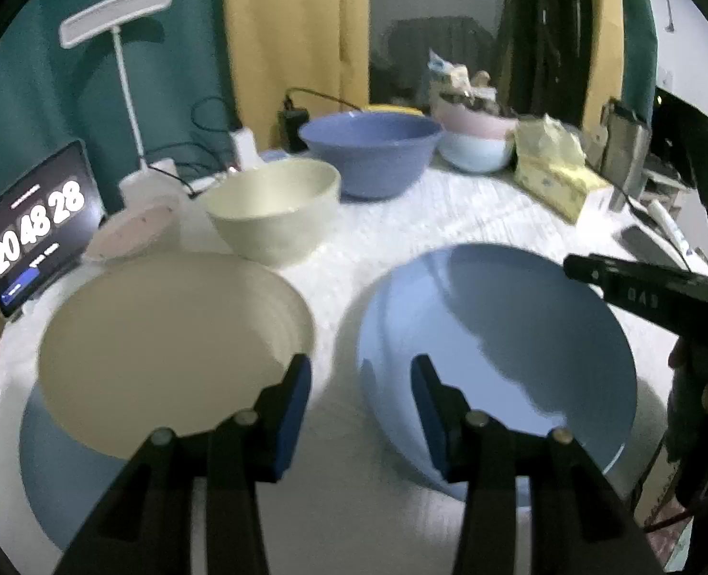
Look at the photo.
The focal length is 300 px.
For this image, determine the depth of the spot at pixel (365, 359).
0.16 m

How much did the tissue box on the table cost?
The photo can't show what the tissue box cost, so I can't tell.

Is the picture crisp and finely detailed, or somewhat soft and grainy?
Somewhat soft and grainy

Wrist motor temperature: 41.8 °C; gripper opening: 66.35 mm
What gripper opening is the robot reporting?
66.35 mm

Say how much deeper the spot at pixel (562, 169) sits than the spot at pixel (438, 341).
0.09 m

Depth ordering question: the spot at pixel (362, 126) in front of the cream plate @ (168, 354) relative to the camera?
no

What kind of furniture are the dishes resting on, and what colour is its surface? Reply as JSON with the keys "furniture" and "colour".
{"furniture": "table", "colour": "white"}

